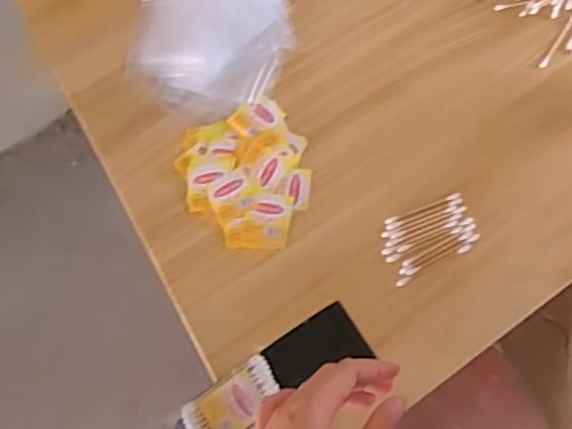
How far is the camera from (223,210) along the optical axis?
59.2 cm

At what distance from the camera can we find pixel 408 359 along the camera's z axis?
0.529 metres

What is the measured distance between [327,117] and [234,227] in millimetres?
134

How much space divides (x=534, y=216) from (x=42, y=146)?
3.213 feet

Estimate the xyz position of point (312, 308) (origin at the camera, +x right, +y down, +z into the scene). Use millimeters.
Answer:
(28, 79, 559)

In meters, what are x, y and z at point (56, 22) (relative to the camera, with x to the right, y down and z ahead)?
(-0.231, -0.203, 0.672)

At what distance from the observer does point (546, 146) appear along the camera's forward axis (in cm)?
52.9

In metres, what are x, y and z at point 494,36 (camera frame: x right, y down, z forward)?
(0.209, -0.179, 0.567)

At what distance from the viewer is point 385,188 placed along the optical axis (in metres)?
0.567

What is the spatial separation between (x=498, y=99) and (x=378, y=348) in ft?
0.837

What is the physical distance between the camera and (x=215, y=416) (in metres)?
0.544

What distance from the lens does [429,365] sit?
1.713ft

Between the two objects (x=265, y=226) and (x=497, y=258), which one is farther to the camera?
(x=265, y=226)

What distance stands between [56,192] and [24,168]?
3.06 inches

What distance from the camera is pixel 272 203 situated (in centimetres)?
58.2

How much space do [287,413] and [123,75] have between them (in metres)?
0.384

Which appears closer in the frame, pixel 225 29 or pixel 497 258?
pixel 497 258

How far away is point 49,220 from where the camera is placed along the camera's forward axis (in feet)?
3.993

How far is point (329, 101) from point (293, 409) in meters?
0.295

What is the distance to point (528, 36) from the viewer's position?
0.555m

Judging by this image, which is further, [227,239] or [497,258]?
[227,239]
